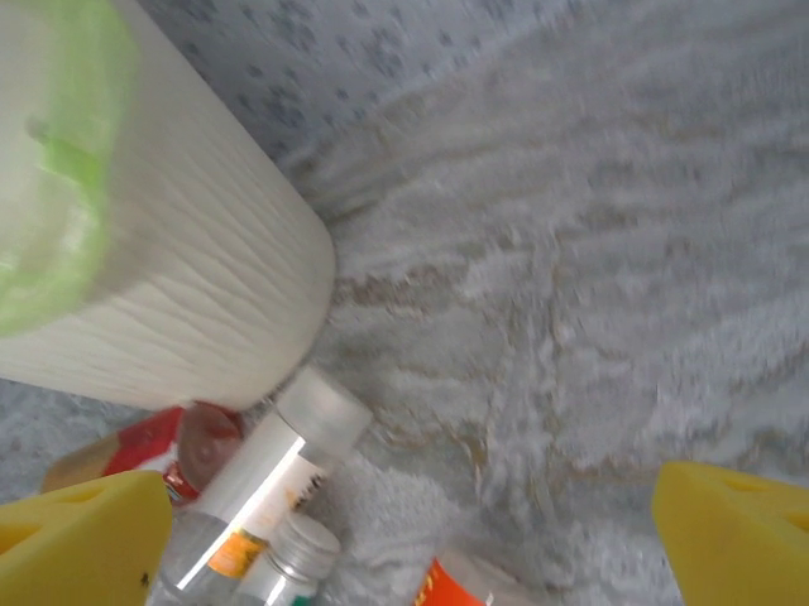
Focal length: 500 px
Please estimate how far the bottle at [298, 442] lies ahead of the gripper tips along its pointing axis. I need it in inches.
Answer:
6.7 in.
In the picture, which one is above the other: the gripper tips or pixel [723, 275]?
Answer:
Pixel [723, 275].
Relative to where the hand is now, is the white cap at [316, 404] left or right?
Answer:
Left.
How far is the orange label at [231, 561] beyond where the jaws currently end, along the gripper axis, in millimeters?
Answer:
131 mm.
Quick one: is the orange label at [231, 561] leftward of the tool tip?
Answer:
Yes.
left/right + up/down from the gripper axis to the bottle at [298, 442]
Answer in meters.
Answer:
0.067 m to the left, 0.135 m down.
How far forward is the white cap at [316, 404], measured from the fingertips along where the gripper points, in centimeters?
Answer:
18.2 cm.
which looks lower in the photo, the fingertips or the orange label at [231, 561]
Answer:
The orange label at [231, 561].
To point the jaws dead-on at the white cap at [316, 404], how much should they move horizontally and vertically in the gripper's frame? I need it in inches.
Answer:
2.2 in to the left, 4.6 in down.
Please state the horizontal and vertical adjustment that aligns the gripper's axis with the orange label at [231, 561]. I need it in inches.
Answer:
4.1 in to the left, 7.6 in down.
